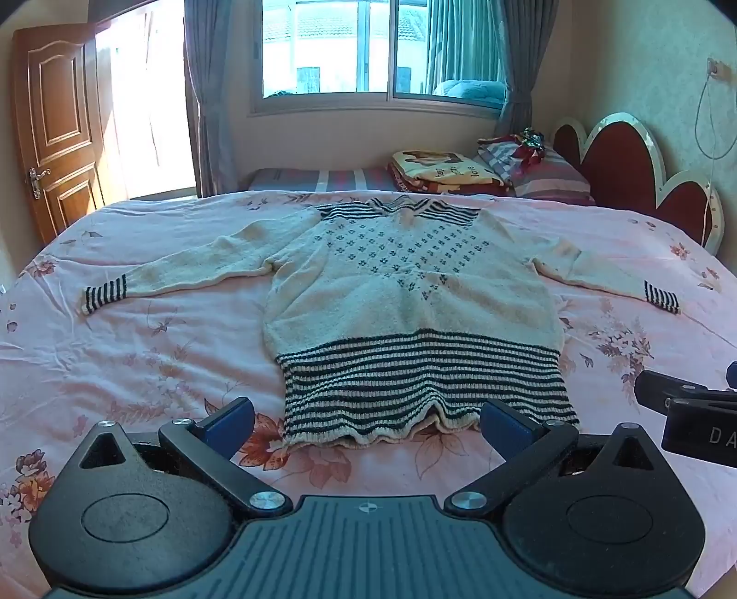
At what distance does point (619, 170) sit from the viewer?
1361 mm

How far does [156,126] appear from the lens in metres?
2.614

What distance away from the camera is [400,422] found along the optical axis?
286mm

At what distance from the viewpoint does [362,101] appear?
1.852m

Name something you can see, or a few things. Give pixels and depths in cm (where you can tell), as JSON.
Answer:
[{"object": "headboard", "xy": [622, 157], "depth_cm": 130.8}, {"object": "sweater", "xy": [410, 295], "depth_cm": 43.0}, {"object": "window", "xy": [378, 51]}]

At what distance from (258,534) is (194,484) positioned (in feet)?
0.067

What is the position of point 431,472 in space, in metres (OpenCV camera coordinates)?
(0.052, 0.126, 0.258)

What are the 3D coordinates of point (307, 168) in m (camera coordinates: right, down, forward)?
(-0.389, -0.962, 2.039)

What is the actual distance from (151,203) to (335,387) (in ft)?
2.502

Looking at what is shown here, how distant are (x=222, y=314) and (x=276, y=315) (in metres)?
0.074

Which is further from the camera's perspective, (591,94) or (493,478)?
(591,94)

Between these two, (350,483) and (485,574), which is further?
(350,483)

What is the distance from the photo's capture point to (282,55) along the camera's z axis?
1.692 metres

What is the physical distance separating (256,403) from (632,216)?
3.587ft

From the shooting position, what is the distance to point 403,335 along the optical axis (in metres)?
0.379

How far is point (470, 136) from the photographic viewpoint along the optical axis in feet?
6.473

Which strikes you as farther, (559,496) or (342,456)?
(342,456)

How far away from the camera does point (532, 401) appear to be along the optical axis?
30.4 centimetres
